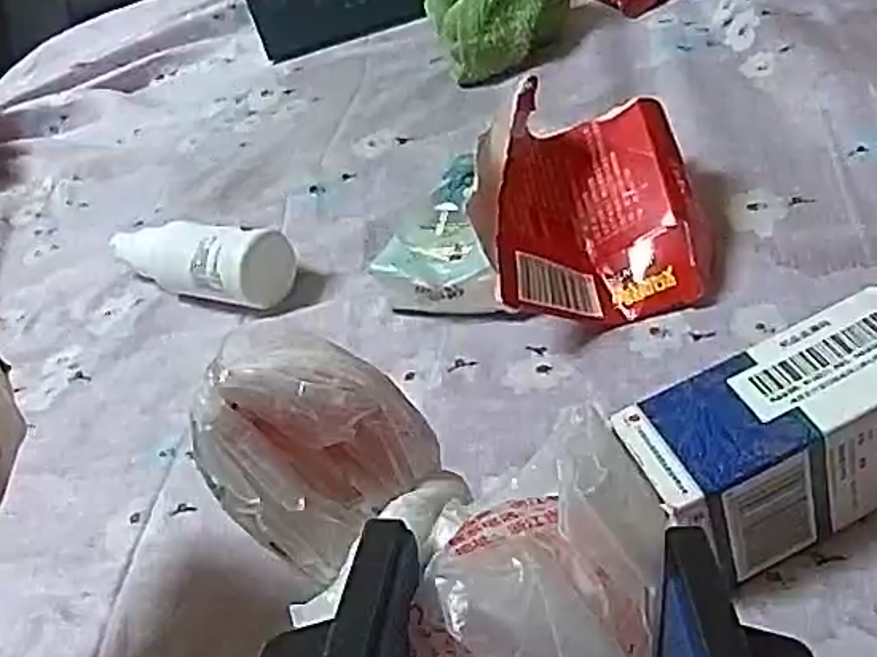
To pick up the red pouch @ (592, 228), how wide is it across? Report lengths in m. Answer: 0.069 metres.
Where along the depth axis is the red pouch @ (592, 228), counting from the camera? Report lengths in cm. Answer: 31.4 centimetres.
